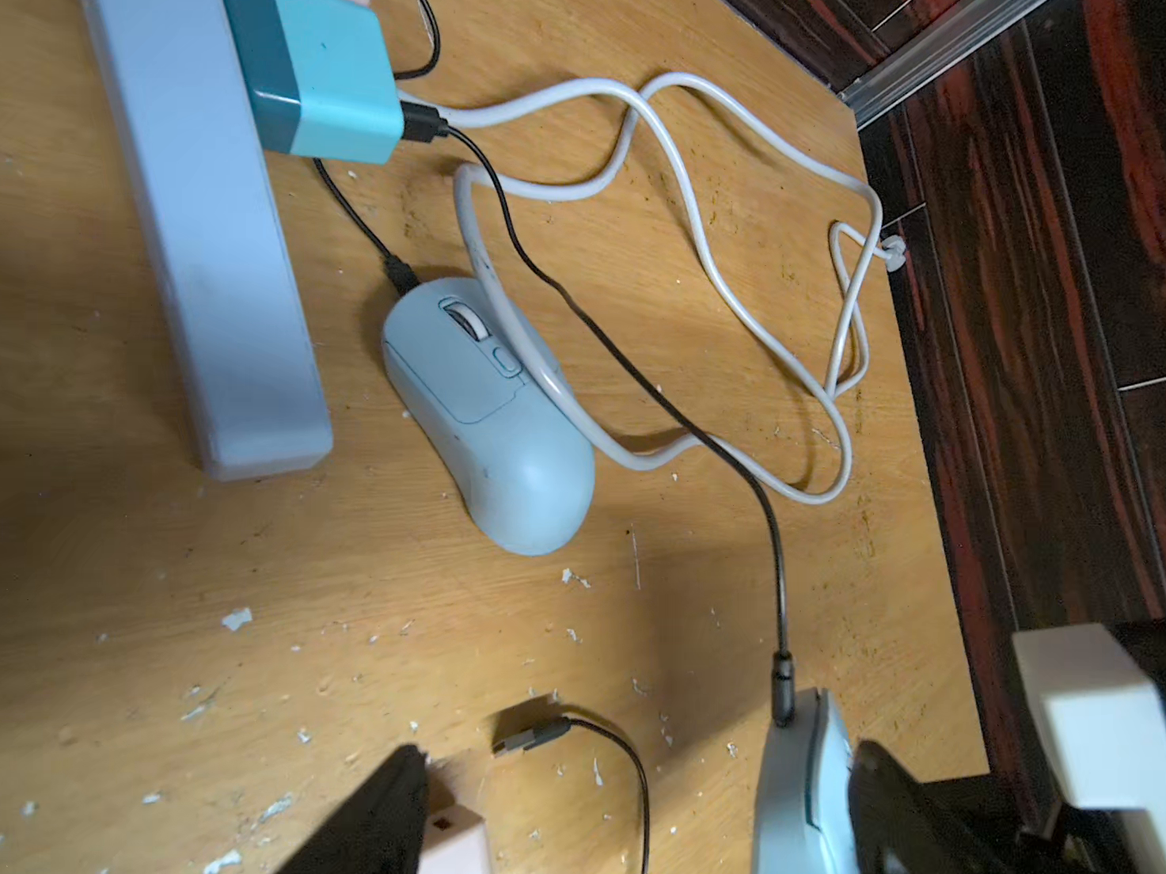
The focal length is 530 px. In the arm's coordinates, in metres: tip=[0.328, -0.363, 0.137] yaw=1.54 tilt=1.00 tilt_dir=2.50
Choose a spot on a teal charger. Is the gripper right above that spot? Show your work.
Teal charger: pixel (317, 75)
Going straight down, the gripper lands at: (388, 704)
Error right in the picture ≈ -0.058 m
Error up in the picture ≈ 0.182 m
Picture right, in the arm's axes = (cos(yaw), sin(yaw)) = (cos(1.54), sin(1.54)) = (0.031, 1.000)
Picture up, in the arm's axes = (-sin(yaw), cos(yaw)) = (-1.000, 0.031)
Move = error right × picture right + error up × picture up = -0.058 × (0.031, 1.000) + 0.182 × (-1.000, 0.031) = (-0.184, -0.052) m
Target = tip + move = (0.328, -0.363) + (-0.184, -0.052) = (0.144, -0.415) m
Length of the move = √((-0.184)² + (-0.052)²) = 0.191 m
Lined up (within 0.02 m)? 0.191 ≥ 0.02, so no
